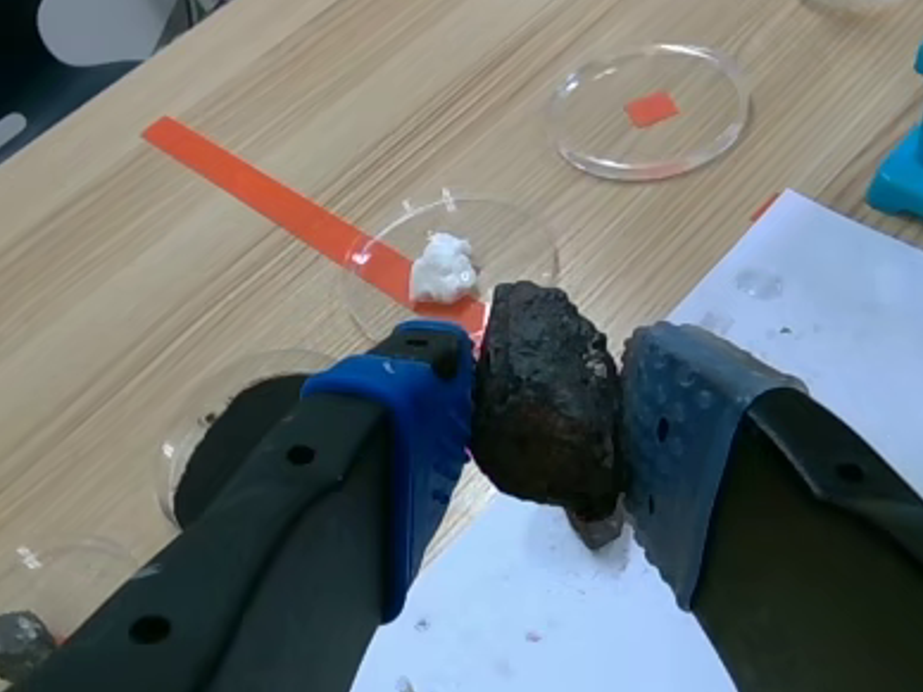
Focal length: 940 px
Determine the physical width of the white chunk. 27mm
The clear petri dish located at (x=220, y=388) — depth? 393mm
